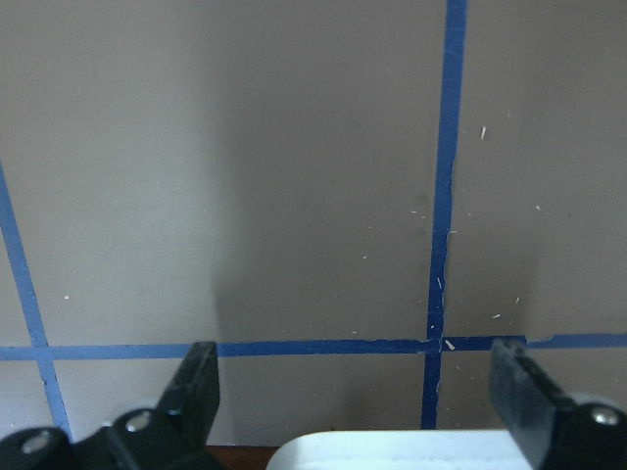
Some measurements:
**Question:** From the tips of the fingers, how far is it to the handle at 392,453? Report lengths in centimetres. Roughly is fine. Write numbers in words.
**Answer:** four centimetres

